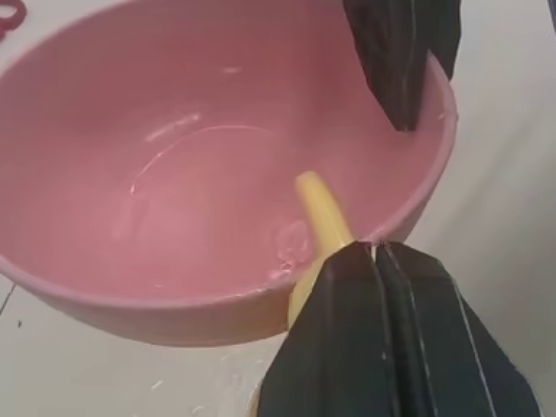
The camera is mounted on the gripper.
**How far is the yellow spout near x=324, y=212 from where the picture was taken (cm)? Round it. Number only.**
13

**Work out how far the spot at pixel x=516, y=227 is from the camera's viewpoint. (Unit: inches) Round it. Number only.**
14

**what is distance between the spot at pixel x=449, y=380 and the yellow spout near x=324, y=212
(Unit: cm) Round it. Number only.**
8

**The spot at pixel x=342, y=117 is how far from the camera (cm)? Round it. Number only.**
20

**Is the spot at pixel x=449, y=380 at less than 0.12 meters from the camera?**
Yes.

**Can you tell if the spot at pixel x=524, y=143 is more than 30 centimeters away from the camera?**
Yes.

